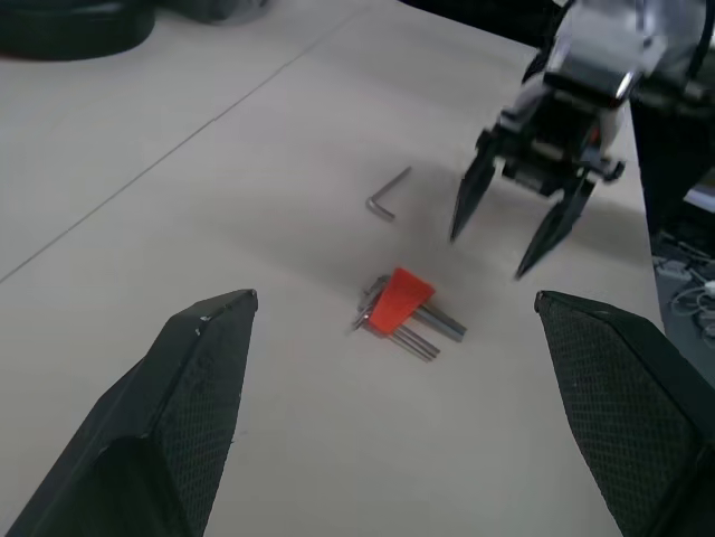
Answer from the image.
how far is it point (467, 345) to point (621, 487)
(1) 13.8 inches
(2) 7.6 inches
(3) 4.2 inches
(2) 7.6 inches
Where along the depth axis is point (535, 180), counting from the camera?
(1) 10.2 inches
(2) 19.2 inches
(1) 10.2 inches
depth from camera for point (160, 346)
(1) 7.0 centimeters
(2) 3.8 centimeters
(1) 7.0 centimeters
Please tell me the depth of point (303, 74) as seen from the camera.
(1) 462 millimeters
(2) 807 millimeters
(1) 462 millimeters
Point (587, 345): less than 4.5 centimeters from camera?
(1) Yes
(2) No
(2) No
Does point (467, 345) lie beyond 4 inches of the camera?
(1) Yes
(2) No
(1) Yes
